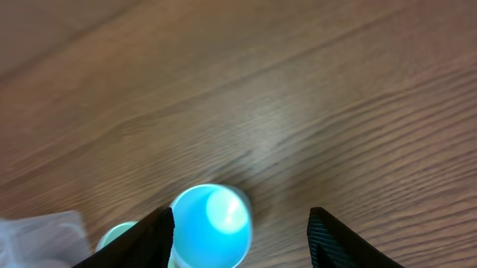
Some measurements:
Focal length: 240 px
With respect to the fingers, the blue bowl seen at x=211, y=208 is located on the left.
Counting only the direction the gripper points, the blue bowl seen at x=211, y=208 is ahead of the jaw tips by 129 millimeters.
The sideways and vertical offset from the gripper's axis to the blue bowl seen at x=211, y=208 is 27 millimeters to the left and 109 millimeters down.
